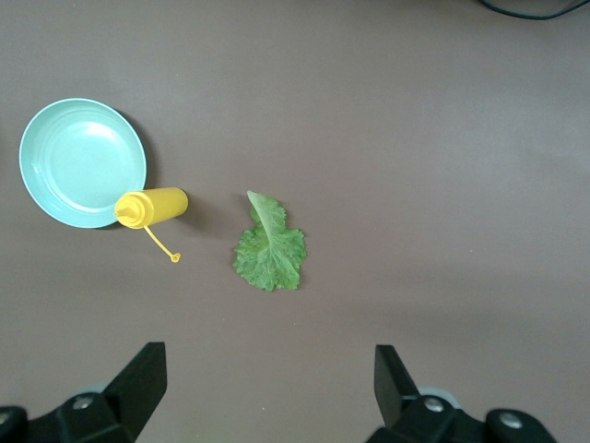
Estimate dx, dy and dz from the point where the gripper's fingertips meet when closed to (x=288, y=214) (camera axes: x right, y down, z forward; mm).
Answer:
(-4, -74, 414)

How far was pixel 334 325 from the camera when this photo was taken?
603mm

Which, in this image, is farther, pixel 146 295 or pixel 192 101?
pixel 146 295

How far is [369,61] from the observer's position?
539 mm

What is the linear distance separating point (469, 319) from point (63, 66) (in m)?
0.772

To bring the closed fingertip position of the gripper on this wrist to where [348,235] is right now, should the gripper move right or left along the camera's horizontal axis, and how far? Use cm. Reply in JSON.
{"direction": "right", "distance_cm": 9.3}

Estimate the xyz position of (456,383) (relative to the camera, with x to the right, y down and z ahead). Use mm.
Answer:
(277, 278, 613)

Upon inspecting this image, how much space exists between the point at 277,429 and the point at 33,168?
0.602 meters

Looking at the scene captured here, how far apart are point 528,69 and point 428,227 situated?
0.919 feet

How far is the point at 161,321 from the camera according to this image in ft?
2.004

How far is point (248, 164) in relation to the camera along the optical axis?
1.859 ft

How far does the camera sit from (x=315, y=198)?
0.573 meters

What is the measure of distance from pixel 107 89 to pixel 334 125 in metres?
0.360

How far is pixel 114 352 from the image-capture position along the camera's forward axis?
2.038 feet

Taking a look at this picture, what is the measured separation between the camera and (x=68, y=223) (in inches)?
22.12

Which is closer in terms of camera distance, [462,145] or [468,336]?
[462,145]

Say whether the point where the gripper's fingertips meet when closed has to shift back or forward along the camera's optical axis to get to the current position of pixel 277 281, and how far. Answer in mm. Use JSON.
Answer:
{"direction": "forward", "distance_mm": 423}

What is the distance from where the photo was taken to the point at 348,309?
0.598 metres

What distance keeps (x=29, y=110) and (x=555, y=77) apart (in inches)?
32.25

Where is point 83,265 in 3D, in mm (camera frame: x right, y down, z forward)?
(-362, 71, 599)

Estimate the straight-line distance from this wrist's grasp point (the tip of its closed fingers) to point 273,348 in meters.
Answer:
0.476

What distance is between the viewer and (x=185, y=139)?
563mm

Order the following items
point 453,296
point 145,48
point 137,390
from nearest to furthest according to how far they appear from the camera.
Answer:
point 137,390
point 145,48
point 453,296

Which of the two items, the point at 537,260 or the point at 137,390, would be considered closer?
the point at 137,390

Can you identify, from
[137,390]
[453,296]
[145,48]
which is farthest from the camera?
[453,296]

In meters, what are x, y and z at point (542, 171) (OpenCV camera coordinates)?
(0.386, -0.082, 0.557)

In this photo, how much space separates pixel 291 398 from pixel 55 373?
0.423 meters
